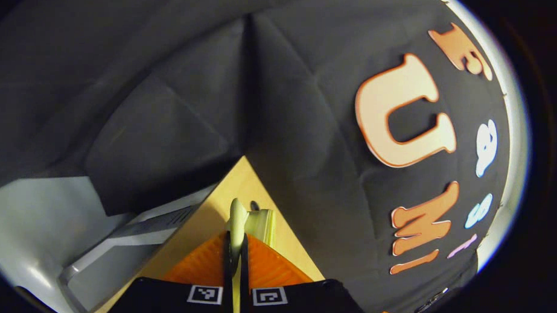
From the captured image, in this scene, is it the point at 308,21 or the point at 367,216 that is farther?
the point at 367,216

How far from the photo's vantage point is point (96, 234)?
52.4 centimetres

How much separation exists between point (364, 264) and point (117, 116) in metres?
1.242

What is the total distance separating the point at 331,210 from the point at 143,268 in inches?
24.43

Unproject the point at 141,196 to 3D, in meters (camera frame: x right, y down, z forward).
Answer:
(-0.572, 0.206, 0.655)

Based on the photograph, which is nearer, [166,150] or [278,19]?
[278,19]

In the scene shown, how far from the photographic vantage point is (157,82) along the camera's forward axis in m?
0.433

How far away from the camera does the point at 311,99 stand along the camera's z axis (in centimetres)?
52.3

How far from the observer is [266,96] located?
1.786 feet

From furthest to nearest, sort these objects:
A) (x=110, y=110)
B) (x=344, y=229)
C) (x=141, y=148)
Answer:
1. (x=344, y=229)
2. (x=141, y=148)
3. (x=110, y=110)

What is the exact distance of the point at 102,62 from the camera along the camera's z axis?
0.208 metres

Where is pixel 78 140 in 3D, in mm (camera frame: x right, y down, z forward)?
(-633, -55, 365)

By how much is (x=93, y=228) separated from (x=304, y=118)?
1053mm

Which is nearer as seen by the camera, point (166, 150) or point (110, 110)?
point (110, 110)

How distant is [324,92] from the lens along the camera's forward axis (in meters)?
0.507

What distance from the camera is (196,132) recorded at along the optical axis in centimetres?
60.2

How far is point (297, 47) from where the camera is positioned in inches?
17.58

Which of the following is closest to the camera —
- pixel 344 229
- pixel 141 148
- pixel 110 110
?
pixel 110 110

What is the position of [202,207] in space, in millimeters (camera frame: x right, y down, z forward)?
(-151, 121, 360)

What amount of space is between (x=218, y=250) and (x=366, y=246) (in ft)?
2.726

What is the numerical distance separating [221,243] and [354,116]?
51.8 centimetres

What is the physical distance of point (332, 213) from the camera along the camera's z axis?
673 mm

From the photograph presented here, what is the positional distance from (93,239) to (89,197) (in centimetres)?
24.5
